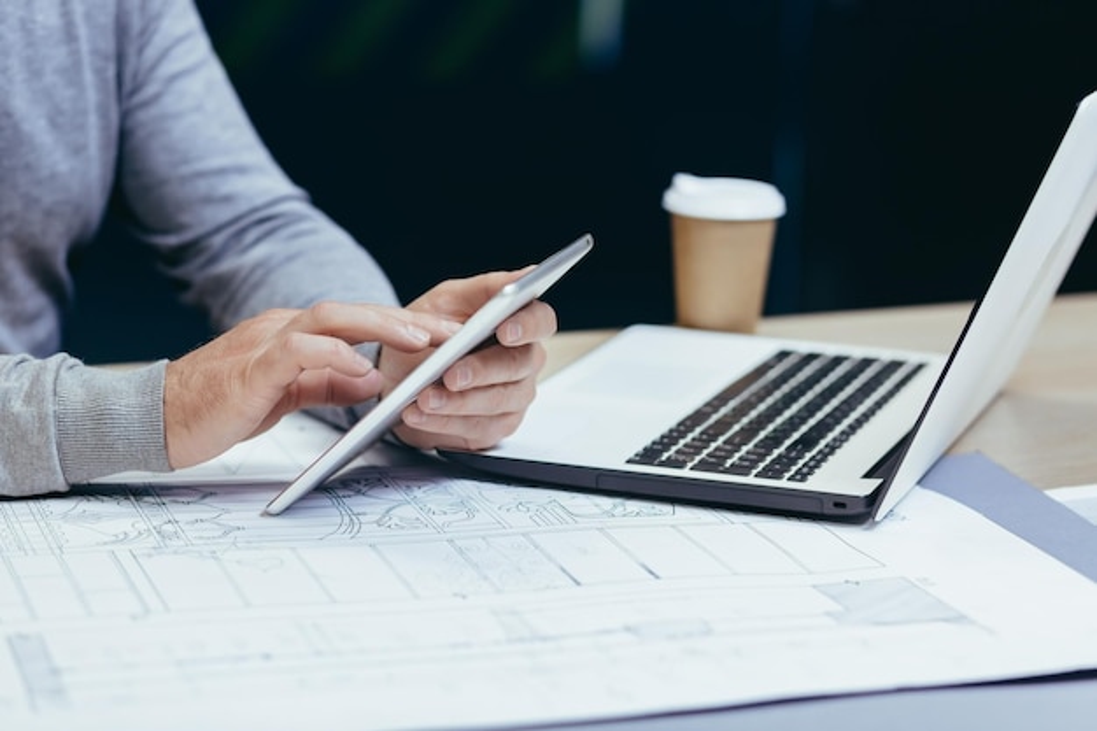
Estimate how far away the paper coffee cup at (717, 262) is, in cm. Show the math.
Opposite edges: (725, 177), (725, 331)
Real size ≈ 9.7 cm
Size in pixels = 331 − 177 = 154 px
Focal length ≈ 2540 px
Depth = focal length × real size ÷ size in pixels = 2540 × 9.7 ÷ 154 = 160.0 cm
